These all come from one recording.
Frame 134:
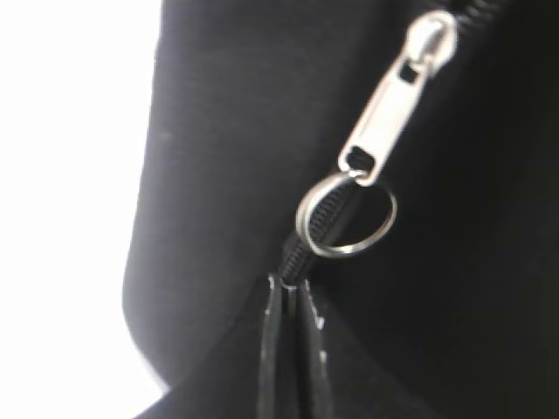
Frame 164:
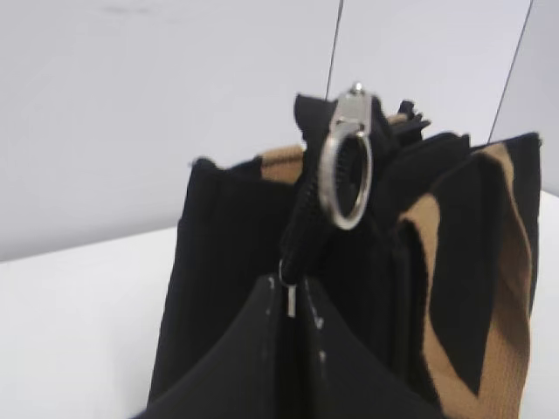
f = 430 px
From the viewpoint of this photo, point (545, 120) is seventy-one centimetres away.
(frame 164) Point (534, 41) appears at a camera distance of seventy centimetres.
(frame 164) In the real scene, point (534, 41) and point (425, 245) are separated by seventy centimetres, point to point.
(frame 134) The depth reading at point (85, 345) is fourteen centimetres.
